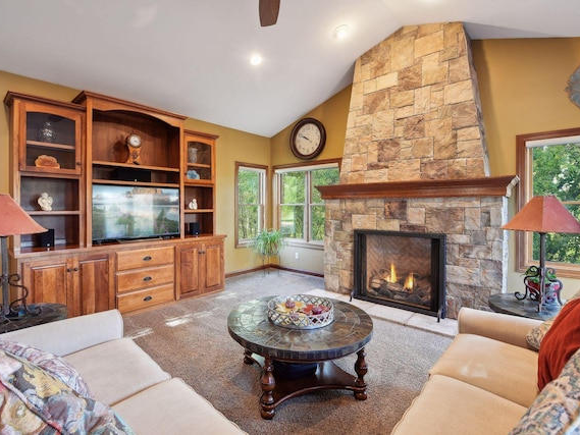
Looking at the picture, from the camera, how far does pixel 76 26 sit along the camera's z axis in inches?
107

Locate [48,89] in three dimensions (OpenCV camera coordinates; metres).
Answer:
(-2.77, -1.47, 3.28)

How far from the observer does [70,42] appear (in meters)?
2.84

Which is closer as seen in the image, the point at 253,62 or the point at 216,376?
the point at 216,376

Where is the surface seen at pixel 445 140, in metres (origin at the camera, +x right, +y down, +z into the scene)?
(1.74, -0.87, 3.38)

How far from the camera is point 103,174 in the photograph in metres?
3.73

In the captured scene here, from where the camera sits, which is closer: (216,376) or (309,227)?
(216,376)

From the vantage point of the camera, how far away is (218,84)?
157 inches

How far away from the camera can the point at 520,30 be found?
3202mm

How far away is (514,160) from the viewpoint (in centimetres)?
345

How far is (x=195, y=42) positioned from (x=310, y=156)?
2.62 m

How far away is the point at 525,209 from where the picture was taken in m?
2.29

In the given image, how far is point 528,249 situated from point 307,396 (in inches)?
122

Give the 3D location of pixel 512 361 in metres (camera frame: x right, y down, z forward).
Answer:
(1.11, 0.72, 1.53)

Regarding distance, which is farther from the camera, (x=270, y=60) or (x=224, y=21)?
(x=270, y=60)

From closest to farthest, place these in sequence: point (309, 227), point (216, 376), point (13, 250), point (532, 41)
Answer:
point (216, 376) < point (13, 250) < point (532, 41) < point (309, 227)

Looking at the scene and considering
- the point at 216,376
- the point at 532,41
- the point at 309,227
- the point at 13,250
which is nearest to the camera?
the point at 216,376

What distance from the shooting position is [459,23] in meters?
3.34

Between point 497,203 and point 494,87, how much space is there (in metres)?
1.46

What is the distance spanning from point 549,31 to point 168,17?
3.81 m

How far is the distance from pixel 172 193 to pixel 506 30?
4.36 meters

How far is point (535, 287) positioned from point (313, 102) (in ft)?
13.0

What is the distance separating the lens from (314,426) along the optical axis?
1.72 meters
